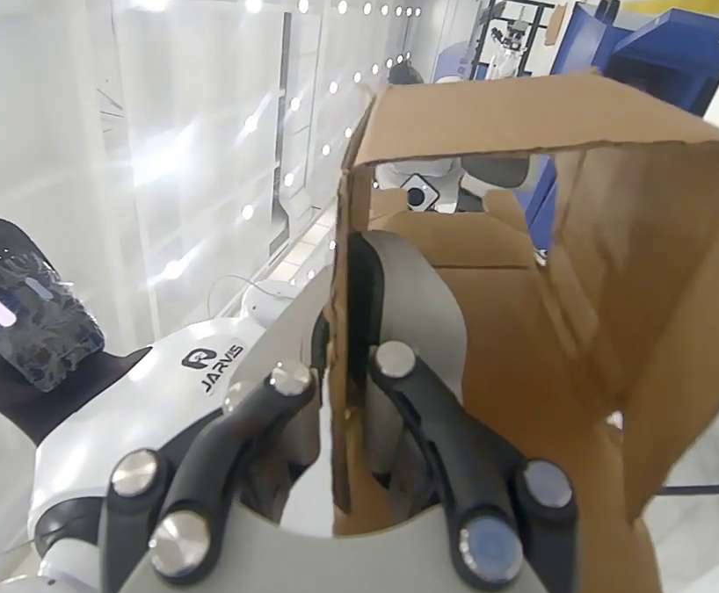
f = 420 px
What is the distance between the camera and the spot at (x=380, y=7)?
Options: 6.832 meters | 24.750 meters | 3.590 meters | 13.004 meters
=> 6.832 meters
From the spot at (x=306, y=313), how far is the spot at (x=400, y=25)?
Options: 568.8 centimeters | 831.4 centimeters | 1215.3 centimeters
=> 831.4 centimeters
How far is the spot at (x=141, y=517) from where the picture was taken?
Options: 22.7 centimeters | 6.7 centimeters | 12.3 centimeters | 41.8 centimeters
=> 6.7 centimeters
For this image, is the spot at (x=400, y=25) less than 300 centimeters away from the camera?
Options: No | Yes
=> No
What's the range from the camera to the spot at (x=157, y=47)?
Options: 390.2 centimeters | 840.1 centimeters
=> 390.2 centimeters
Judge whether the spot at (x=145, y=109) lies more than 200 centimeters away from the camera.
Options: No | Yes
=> Yes
